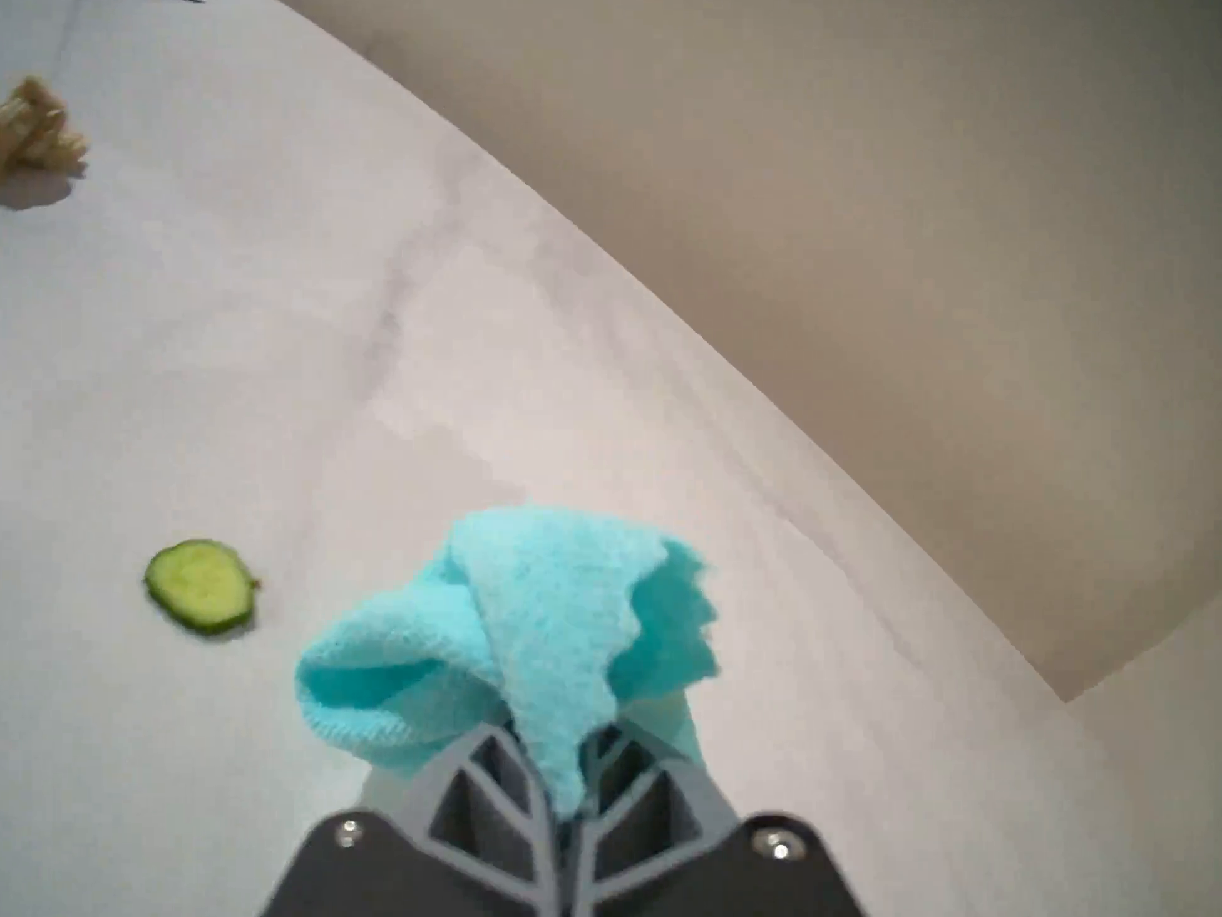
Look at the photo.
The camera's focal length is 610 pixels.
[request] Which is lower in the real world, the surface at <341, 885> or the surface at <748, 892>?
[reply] The surface at <341, 885>
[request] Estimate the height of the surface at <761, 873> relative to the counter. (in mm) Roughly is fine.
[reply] 112 mm
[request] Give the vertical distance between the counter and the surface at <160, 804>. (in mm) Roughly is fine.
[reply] 0 mm
